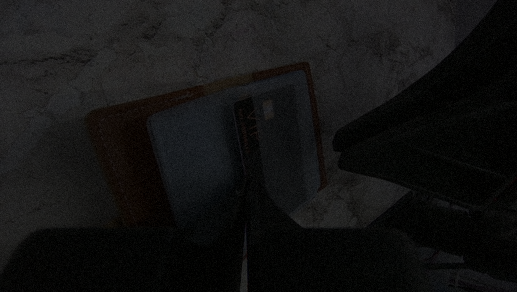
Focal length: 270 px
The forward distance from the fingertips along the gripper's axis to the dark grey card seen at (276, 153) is 2.1cm.
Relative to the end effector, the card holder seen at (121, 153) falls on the left.
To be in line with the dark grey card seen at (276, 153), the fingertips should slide 1.7cm to the right.
